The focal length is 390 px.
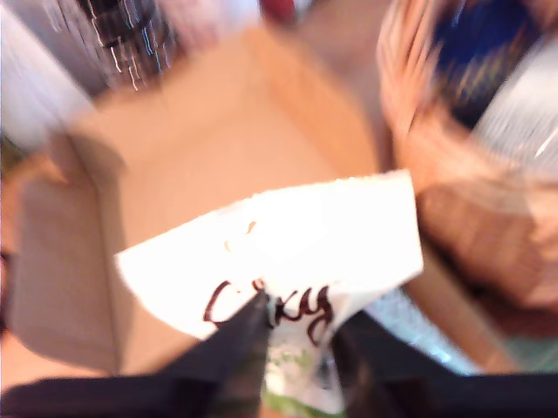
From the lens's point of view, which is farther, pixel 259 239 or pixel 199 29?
pixel 199 29

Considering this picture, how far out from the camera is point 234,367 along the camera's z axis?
0.277 feet

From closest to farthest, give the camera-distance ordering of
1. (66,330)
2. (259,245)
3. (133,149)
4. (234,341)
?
(234,341)
(259,245)
(66,330)
(133,149)

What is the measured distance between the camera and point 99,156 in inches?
14.53

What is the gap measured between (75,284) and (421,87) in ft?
0.800

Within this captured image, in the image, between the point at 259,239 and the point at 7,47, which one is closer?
the point at 259,239

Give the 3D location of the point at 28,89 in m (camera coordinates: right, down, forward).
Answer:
(-0.265, -0.129, 0.409)

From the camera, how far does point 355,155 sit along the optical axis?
0.247 meters

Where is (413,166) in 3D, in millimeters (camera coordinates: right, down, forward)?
(70, -26, 215)

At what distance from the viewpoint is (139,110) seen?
1.200ft

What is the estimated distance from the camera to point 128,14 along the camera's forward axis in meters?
0.396

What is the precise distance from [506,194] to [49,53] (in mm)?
431

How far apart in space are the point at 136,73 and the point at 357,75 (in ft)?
0.702

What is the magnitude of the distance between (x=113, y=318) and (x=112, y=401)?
23.3 cm

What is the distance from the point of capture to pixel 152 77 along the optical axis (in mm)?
373

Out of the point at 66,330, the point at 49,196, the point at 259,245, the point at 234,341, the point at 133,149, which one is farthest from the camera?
the point at 133,149

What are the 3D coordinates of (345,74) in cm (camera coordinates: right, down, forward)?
(6.1, -14.0, 39.7)

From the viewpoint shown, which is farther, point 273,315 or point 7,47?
point 7,47

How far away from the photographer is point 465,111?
24.6cm

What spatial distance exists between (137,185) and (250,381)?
0.906ft

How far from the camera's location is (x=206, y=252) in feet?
0.424

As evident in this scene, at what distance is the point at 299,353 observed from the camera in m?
0.109
